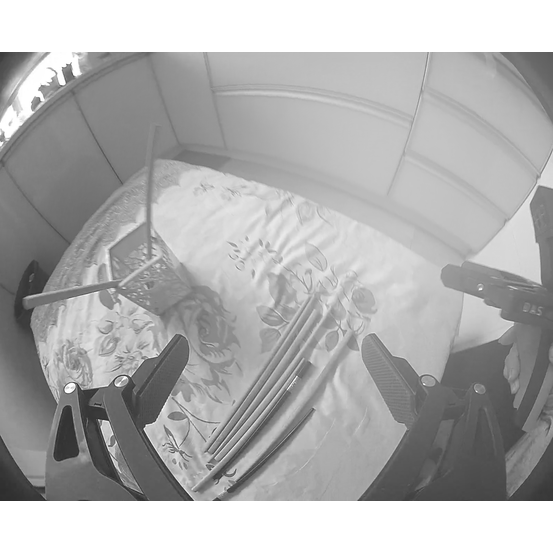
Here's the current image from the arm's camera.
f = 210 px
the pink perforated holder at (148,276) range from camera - 20 cm
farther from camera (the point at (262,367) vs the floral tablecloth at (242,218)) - the floral tablecloth at (242,218)
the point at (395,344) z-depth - 23 cm
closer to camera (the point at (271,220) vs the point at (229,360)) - the point at (229,360)
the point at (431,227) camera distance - 63 cm
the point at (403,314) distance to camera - 24 cm
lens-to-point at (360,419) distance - 19 cm
